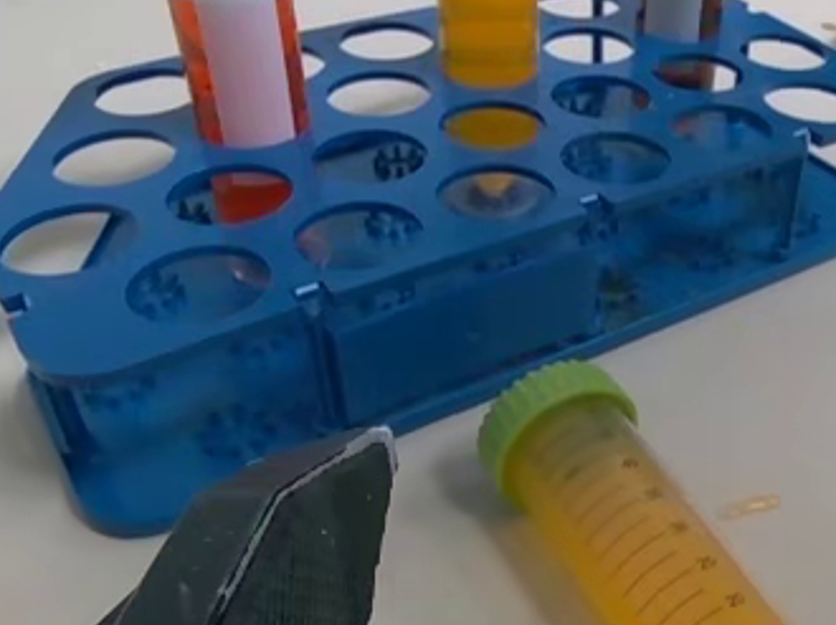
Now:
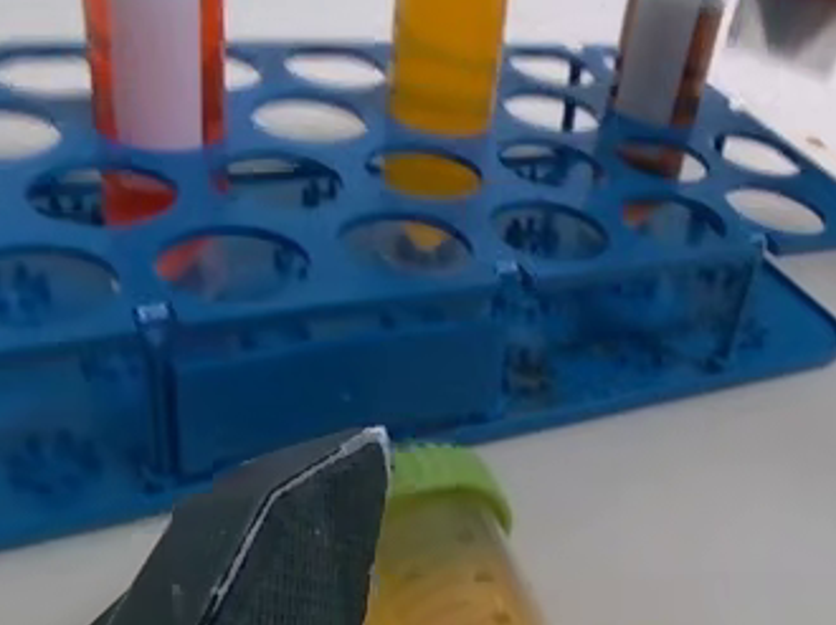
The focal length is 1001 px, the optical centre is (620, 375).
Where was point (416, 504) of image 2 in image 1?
[558, 414]
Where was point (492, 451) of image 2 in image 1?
[606, 360]
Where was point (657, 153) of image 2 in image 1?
[692, 68]
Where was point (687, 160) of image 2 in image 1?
[719, 70]
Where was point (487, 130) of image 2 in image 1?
[537, 75]
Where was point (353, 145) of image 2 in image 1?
[423, 111]
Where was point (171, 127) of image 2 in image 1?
[271, 125]
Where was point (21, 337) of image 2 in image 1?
[208, 328]
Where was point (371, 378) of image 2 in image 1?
[488, 316]
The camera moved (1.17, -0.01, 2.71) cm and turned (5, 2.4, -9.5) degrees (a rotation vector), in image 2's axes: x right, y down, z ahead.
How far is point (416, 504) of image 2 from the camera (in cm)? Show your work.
In image 1: (558, 414)
Lens distortion: small
Corrected for the turn = (558, 414) rotated by (-5, -2.4, 9.5) degrees = (502, 488)
Shift in x = 502 - 416 = 86 px
Pixels from centre = 502 - 620 = -118 px
Depth = (focal length · move right - pixels from centre · move ahead) / shift = (1001 · 1.17 - (-118) · 2.71) / 86 = (1171.17 - (-319.78)) / 86 = 1490.95 / 86 = 17.3 cm
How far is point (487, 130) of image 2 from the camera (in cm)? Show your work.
In image 1: (537, 75)
Lens distortion: small
Corrected for the turn = (537, 75) rotated by (-5, -2.4, 9.5) degrees = (540, 154)
Shift in x = 540 - 487 = 53 px
Pixels from centre = 540 - 620 = -80 px
Depth = (focal length · move right - pixels from centre · move ahead) / shift = (1001 · 1.17 - (-80) · 2.71) / 53 = (1171.17 - (-216.8)) / 53 = 1387.97 / 53 = 26.2 cm
